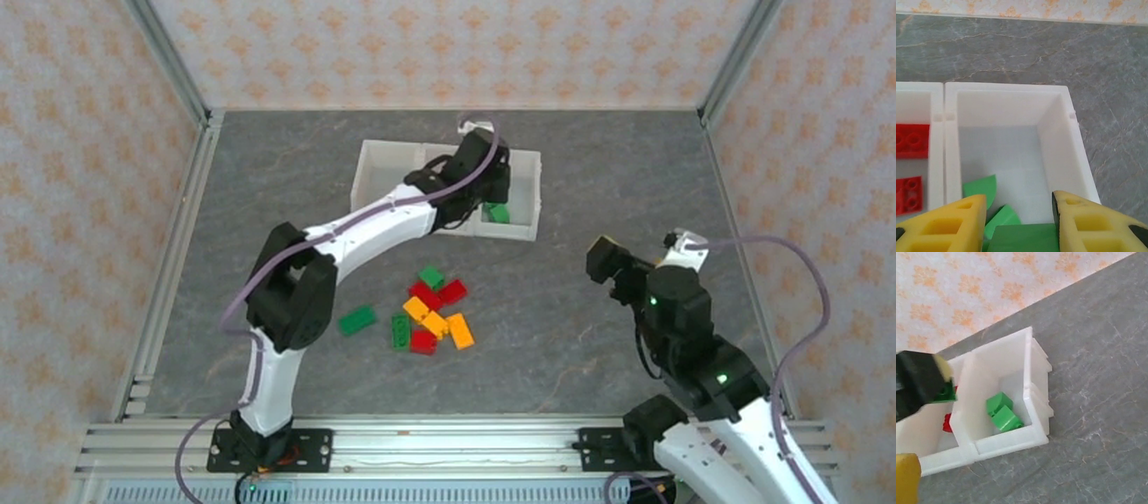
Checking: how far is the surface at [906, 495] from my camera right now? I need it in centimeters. 9.4
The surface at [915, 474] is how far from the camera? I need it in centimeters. 9.8
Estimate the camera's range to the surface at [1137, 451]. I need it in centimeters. 32.3
